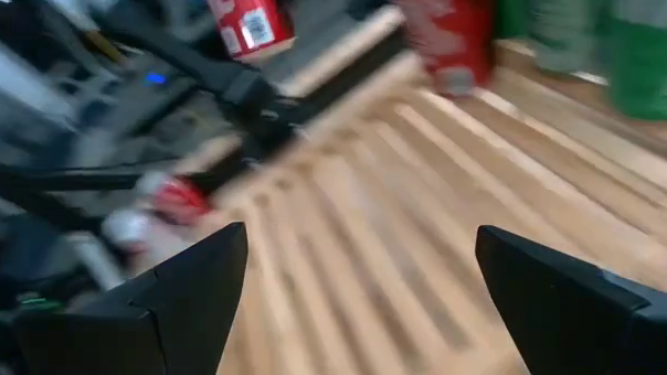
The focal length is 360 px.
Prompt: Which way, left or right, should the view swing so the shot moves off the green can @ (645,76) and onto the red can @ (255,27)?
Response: Left

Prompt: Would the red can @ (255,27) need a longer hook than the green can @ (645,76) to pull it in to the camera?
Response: Yes

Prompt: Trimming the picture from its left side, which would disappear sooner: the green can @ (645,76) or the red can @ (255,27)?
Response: The red can

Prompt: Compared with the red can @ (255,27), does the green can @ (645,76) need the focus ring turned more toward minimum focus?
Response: Yes

